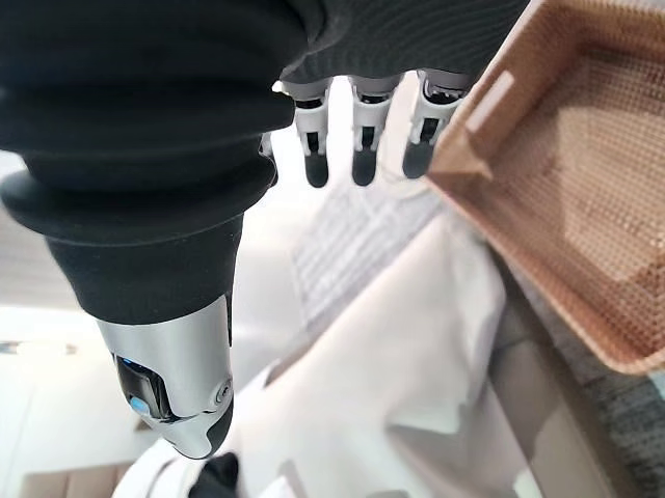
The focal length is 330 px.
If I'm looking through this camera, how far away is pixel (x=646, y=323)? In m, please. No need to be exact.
0.34 metres.

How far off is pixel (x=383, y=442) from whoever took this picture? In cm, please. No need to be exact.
32 centimetres.

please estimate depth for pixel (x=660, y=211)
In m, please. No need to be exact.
0.36 metres.

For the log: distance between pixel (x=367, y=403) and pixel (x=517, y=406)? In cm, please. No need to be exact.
16 centimetres.

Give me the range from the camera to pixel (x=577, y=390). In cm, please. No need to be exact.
35 centimetres.

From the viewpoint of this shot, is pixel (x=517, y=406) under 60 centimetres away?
Yes.

